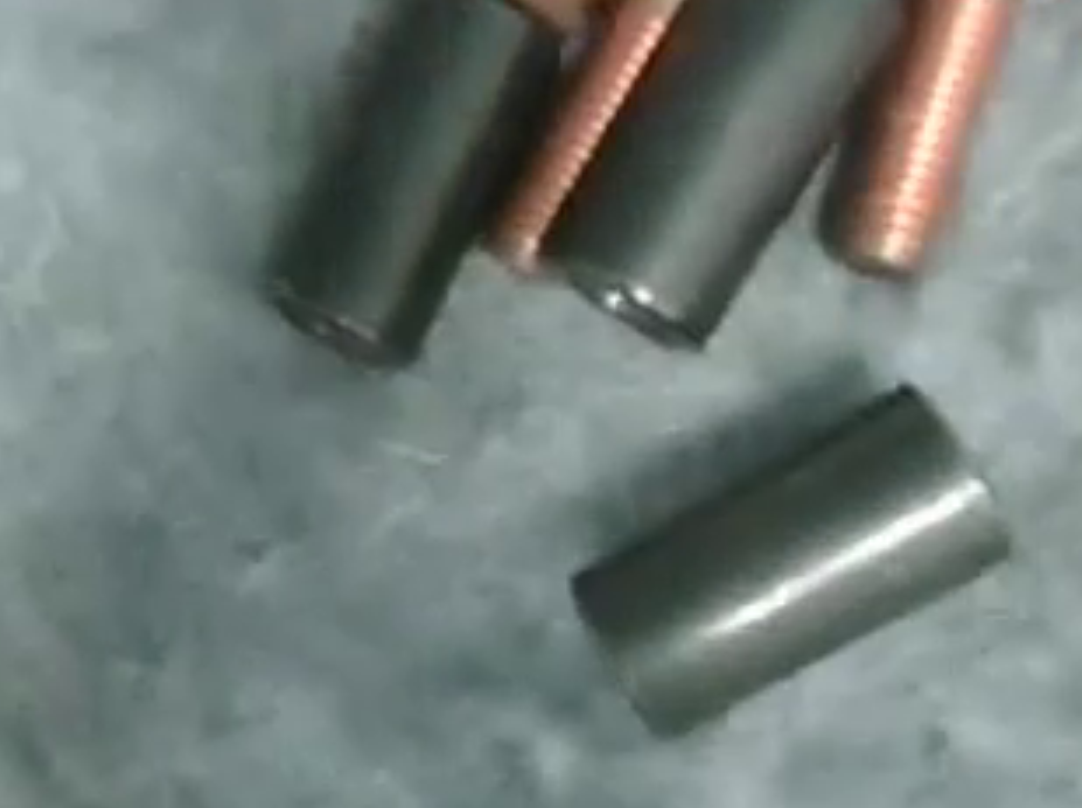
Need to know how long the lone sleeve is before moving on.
around 0.034 meters
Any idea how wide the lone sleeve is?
I'd say 0.018 meters.
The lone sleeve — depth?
Depth: 0.136 meters.
